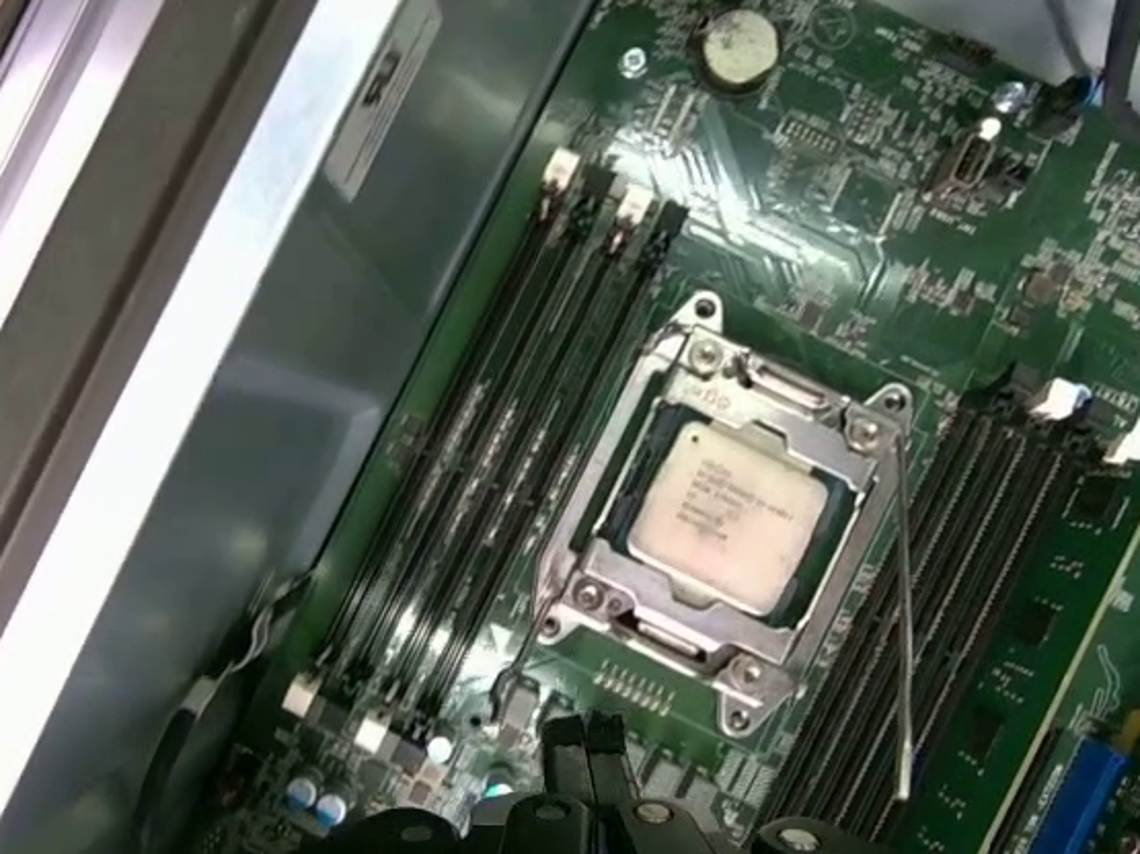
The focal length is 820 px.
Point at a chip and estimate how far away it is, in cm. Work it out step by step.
Pixel: (728, 518)
Opposite edges: (650, 490), (798, 562)
Size in pixels = √((798 - 650)² + (562 - 490)²) = 165 px
True size ≈ 4.2 cm
Depth = focal length × true size / size in pixels = 820 × 4.2 / 165 = 20.9 cm
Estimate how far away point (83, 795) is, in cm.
13.5
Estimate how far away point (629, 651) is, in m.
0.216
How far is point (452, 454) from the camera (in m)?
0.218
